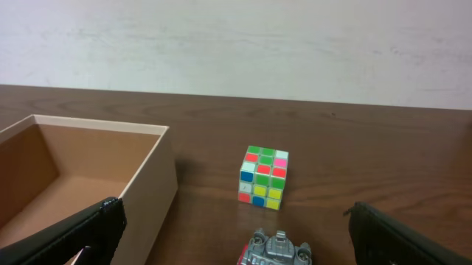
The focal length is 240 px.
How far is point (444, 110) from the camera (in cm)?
58.9
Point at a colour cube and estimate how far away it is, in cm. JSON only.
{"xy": [262, 174], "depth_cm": 28.3}
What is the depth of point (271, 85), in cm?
60.4
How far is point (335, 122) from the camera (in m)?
0.52
